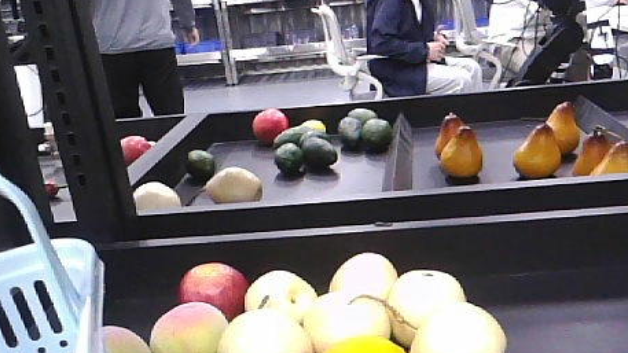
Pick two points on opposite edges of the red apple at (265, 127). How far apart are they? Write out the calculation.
Real span ~ 7.9 cm
Edge pixels: (255, 137), (281, 112)
Apparent span = sqrt((281 - 255)**2 + (137 - 112)**2) = 36 px
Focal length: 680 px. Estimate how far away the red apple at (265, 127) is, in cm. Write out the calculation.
Depth = focal length * real span / apparent span = 680 * 7.9 / 36 = 149.2 cm
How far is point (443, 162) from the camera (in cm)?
119.1
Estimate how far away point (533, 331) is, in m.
0.70
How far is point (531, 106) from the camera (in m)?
1.54
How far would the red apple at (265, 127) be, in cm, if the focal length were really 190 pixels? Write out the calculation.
Depth = focal length * real span / apparent span = 190 * 7.9 / 36 = 41.7 cm
